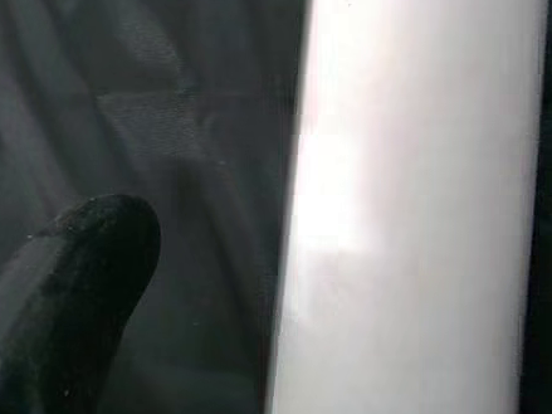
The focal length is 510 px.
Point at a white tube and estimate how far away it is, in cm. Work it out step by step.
Position in the image: (404, 287)
Edges: (296, 166), (533, 183)
Apparent size = sqrt((533 - 296)**2 + (183 - 166)**2) = 238 px
Physical size ~ 3.6 cm
Depth = focal length * physical size / apparent size = 510 * 3.6 / 238 = 7.7 cm
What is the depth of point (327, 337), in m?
0.077
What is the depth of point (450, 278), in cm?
7.2
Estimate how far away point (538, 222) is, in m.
0.085
